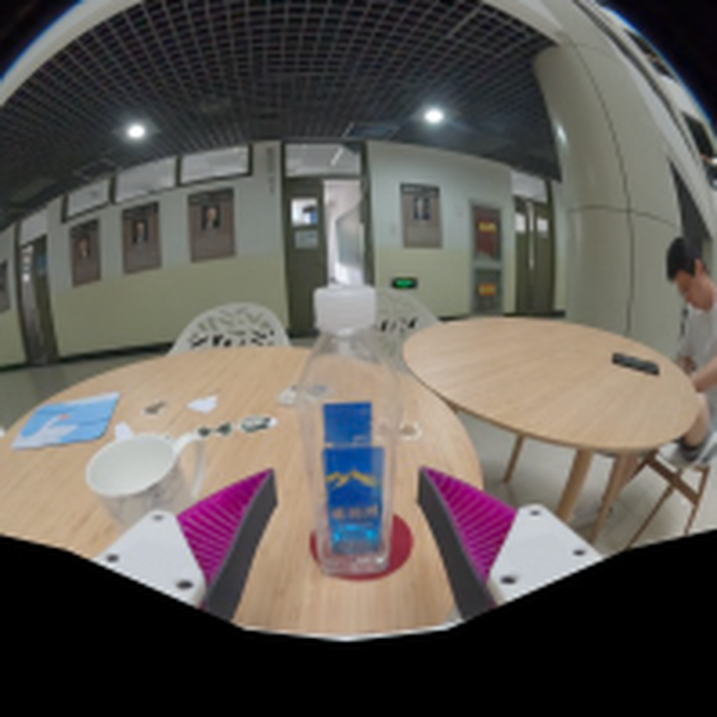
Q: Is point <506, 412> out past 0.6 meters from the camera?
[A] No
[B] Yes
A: A
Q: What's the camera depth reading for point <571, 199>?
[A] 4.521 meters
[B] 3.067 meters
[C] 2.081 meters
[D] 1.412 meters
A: D
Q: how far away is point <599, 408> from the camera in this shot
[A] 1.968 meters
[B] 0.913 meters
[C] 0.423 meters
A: C
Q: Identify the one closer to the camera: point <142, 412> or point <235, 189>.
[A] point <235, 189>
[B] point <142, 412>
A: B
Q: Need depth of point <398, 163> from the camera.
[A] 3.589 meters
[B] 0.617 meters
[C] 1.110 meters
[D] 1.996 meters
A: A
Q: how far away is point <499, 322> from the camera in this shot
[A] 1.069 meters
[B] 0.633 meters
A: A
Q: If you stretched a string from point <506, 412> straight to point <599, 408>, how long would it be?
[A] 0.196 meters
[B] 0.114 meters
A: A
